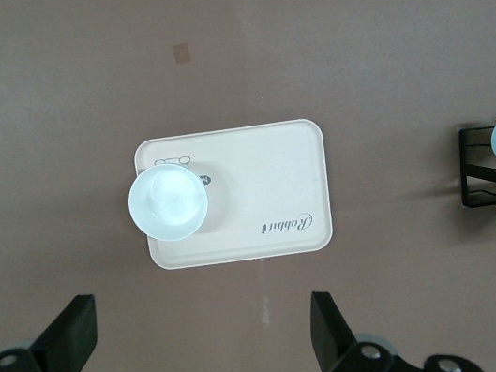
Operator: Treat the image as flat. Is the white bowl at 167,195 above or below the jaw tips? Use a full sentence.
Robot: In the image, the white bowl at 167,195 is above the jaw tips.
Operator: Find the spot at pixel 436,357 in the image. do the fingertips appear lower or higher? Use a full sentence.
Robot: In the image, the fingertips appear higher than the spot at pixel 436,357.
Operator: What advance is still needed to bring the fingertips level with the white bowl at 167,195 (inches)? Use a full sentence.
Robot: In the pointing direction, the distance still to close between the jaws and the white bowl at 167,195 is 16.5 inches.
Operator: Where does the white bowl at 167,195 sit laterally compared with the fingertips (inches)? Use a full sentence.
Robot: Laterally, the white bowl at 167,195 lies away from the gripper tips by 3.4 inches left.
